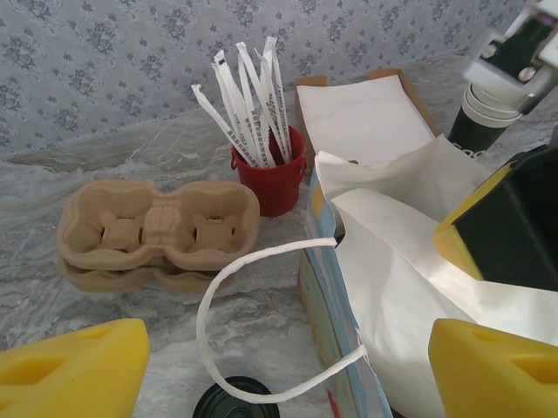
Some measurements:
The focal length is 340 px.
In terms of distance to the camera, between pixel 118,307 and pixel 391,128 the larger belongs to pixel 391,128.
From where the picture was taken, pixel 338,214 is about 10 inches away.
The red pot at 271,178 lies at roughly 18 inches from the camera.
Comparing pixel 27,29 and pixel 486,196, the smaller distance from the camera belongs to pixel 486,196.
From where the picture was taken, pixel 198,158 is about 24 inches away.
